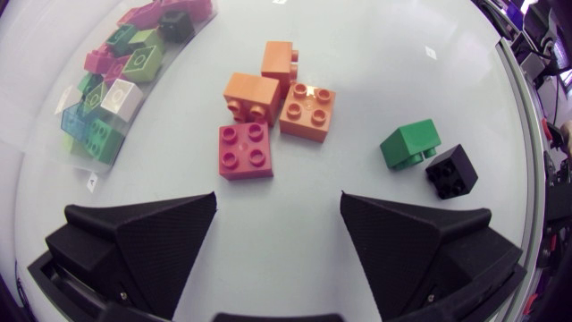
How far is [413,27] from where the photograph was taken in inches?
7.37

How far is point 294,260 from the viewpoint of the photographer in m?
0.11

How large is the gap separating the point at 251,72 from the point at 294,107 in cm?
6.2

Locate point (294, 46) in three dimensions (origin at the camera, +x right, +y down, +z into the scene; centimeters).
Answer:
(1.6, -9.3, 17.3)

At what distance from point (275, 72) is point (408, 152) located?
96 mm

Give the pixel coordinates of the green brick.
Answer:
(410, 146)

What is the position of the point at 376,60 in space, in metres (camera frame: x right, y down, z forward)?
(0.095, -0.082, 0.165)

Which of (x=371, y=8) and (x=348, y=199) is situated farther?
(x=371, y=8)

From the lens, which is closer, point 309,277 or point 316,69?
point 309,277

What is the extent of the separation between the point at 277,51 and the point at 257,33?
0.242ft

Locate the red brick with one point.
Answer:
[245,149]

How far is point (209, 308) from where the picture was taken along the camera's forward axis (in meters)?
0.10

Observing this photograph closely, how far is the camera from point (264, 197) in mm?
128

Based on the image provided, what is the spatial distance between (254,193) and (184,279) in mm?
73

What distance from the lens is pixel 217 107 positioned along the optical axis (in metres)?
0.15

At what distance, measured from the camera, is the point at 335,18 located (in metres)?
0.19

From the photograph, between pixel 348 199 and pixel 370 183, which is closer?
pixel 348 199

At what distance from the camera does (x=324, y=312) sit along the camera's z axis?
0.321 feet

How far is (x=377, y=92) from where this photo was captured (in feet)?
0.50
